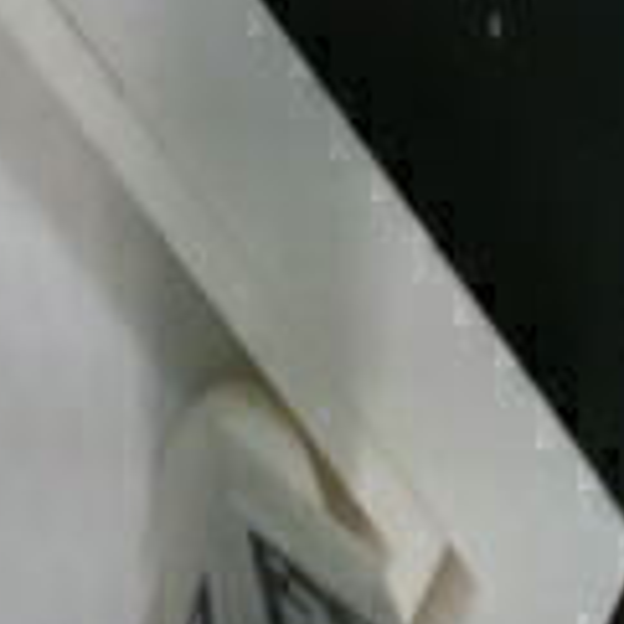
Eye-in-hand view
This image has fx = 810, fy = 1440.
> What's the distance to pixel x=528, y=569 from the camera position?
13.8 cm
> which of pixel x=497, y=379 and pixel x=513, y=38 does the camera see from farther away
pixel x=513, y=38
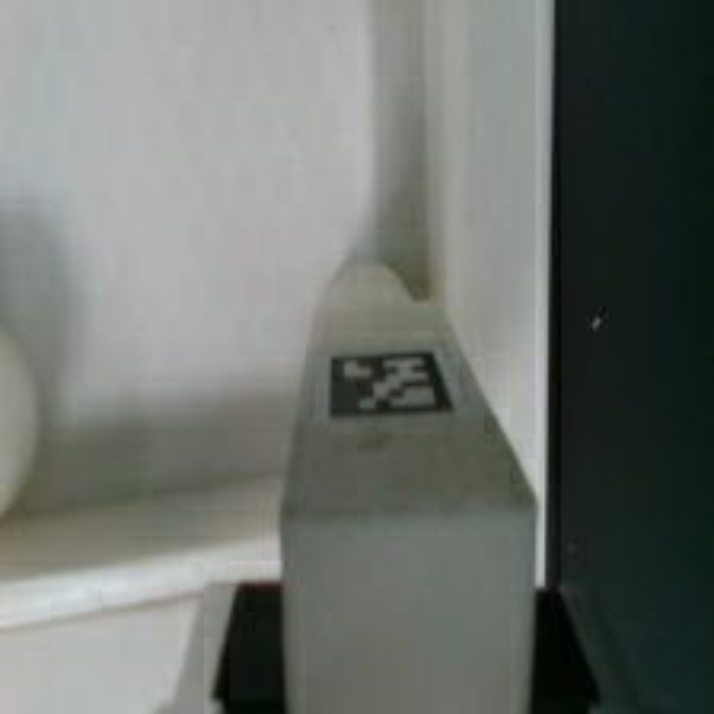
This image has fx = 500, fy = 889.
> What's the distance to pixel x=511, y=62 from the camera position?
12.0 cm
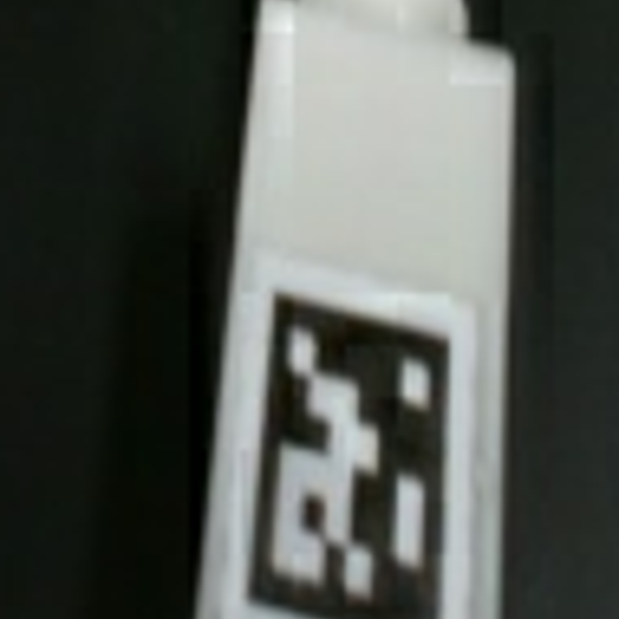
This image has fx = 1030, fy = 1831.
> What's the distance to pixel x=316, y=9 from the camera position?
12.0 cm
